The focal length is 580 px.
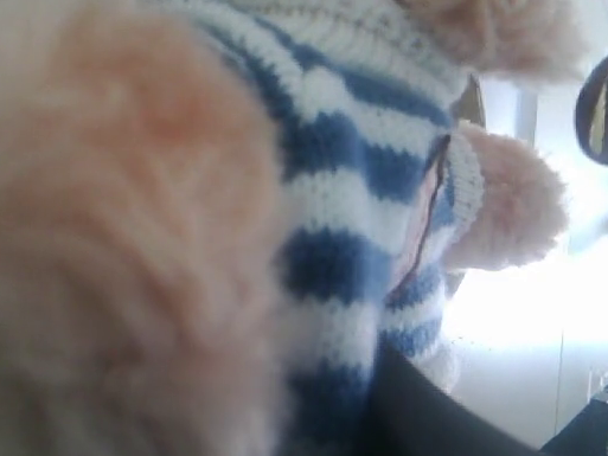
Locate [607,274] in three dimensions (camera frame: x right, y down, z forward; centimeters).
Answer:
(60.3, 9.2, 120.4)

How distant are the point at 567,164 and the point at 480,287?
37.9cm

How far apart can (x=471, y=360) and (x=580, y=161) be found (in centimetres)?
51.9

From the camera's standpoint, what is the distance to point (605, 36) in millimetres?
1065

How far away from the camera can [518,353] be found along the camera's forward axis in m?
0.66

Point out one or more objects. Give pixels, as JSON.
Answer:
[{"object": "teddy bear", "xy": [81, 255]}]

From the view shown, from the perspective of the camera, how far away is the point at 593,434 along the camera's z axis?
1.16 metres

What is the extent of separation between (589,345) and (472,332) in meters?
0.65

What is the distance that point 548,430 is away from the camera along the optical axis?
31.75 inches

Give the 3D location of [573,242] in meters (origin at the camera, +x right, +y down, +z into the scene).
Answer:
(0.396, 0.021, 0.888)

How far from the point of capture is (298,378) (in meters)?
0.09

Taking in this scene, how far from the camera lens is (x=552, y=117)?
75.1cm

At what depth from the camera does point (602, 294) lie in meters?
1.17

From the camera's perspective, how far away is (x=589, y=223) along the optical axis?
39.40 inches
